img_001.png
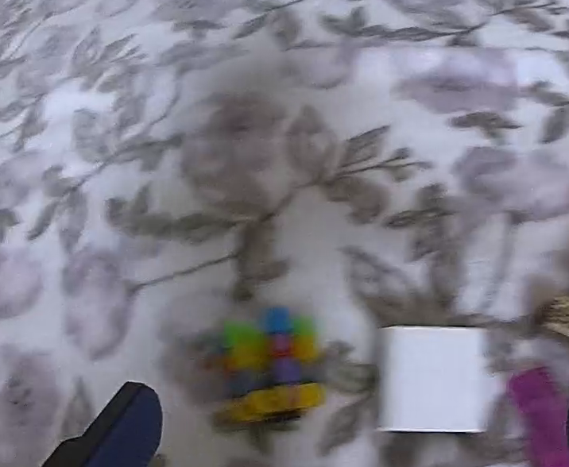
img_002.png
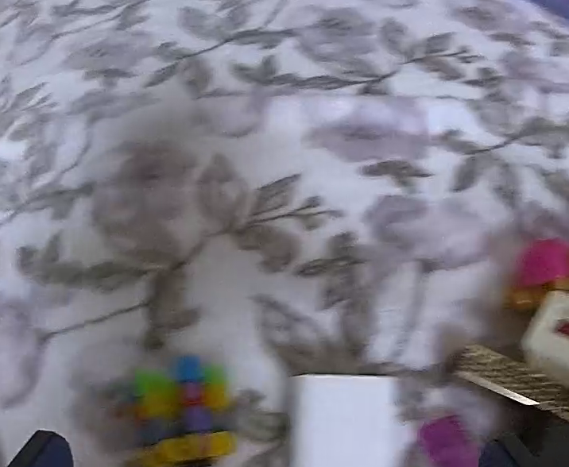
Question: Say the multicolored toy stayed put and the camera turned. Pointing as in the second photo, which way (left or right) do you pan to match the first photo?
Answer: left

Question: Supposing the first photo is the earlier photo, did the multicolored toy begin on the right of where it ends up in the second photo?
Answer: yes

